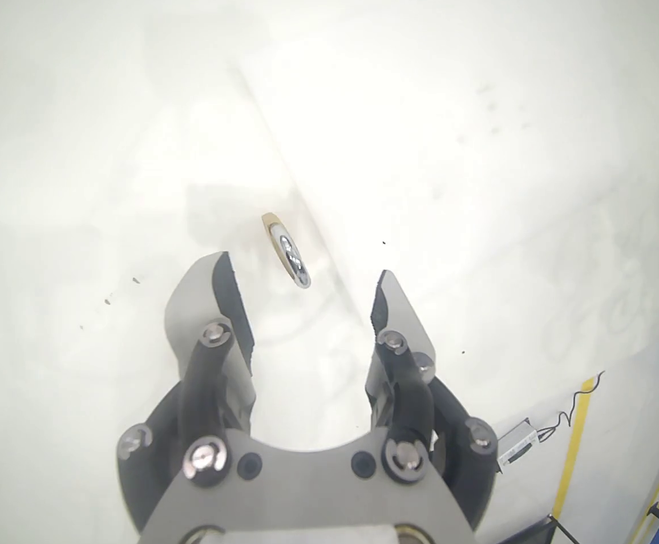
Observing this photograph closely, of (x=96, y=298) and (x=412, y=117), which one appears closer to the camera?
(x=96, y=298)

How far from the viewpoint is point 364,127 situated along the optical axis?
18.5cm

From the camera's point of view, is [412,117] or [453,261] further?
[453,261]

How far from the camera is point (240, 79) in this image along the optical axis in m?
0.159

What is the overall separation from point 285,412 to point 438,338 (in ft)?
0.494

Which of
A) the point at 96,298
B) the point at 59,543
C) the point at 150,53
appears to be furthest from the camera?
the point at 59,543

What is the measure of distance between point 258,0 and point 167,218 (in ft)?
0.458

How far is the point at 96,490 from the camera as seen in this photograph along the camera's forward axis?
19.2 cm

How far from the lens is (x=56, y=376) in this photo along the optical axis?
0.167 meters

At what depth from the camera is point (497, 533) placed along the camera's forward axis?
397mm

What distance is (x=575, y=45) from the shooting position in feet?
0.701

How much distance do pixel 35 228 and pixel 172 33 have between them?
0.457ft

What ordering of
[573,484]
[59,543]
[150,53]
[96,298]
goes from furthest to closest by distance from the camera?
[573,484]
[59,543]
[96,298]
[150,53]

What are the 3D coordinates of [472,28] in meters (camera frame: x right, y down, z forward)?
(0.101, -0.172, 0.188)

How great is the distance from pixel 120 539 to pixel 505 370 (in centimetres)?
40.3

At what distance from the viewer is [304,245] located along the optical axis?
19.4 cm

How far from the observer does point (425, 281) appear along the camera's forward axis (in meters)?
0.229

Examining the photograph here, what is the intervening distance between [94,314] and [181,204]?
9.4 centimetres

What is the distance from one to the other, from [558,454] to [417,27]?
54.3cm

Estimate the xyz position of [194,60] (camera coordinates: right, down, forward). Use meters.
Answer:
(-0.078, -0.122, 0.150)

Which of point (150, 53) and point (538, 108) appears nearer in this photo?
point (150, 53)

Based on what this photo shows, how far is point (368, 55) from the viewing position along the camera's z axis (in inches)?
6.86

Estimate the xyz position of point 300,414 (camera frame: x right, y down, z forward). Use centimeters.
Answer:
(-2.4, 12.3, 22.9)
